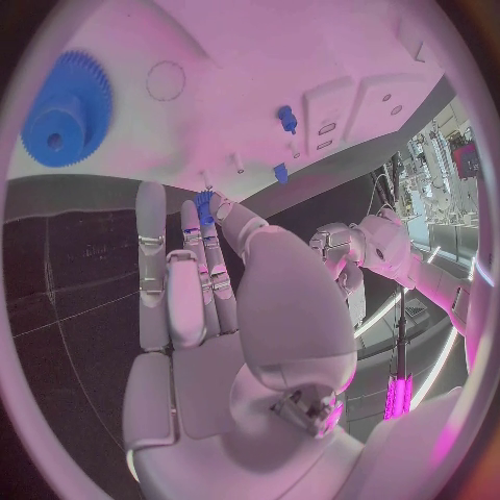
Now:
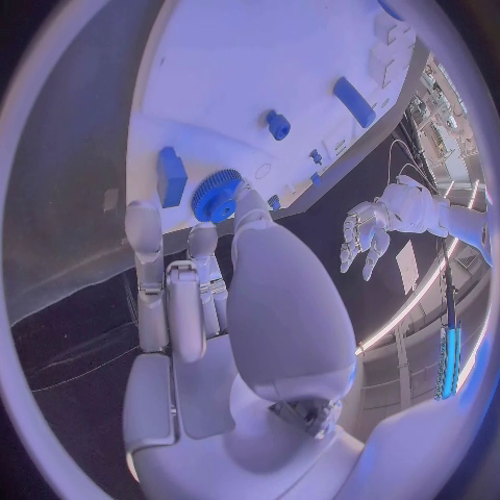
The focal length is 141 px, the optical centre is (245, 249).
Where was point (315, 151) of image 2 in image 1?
[287, 109]
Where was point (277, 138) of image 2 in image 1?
moved
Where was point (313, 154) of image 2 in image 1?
[282, 114]
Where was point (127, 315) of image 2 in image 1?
[44, 281]
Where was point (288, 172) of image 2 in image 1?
[233, 124]
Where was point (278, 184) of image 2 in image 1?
[215, 145]
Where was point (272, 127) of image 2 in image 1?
moved
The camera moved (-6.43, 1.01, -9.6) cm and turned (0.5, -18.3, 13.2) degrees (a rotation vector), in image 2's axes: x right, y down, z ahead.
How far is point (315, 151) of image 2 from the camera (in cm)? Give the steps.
In image 1: (287, 109)
Lens distortion: too large to triangulate
Estimated depth ≈ 18.6 cm
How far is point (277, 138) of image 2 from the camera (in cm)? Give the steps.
In image 1: it moved, so can't triangulate
Estimated depth ≈ 7.8 cm
